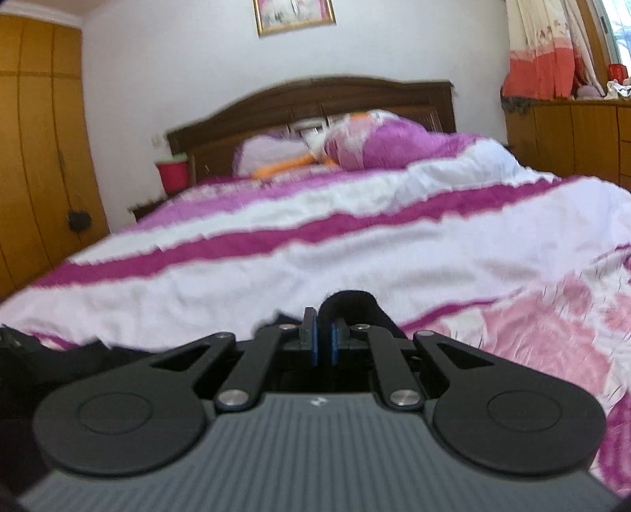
Relative to the camera, pixel (554, 306) sits at a depth of 18.4 centimeters.
Relative to the camera, pixel (233, 127) sits at a depth of 187.9 centimeters.
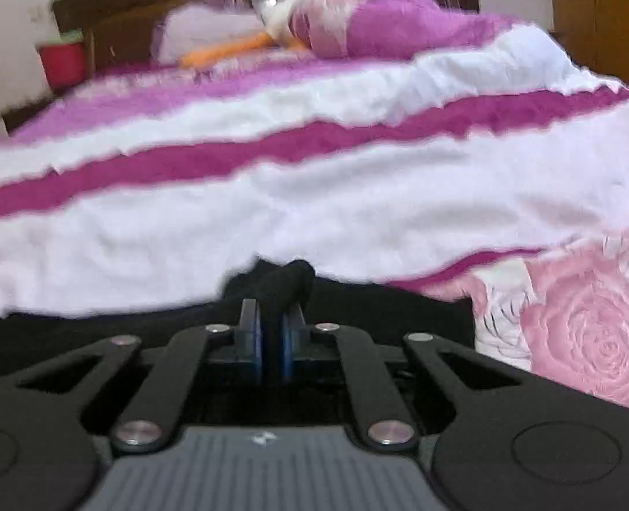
Relative to the camera, pixel (71, 75) sits at a depth of 164.5 centimeters.
Relative to the camera, pixel (284, 105) sits at a depth of 63.0 centimeters.
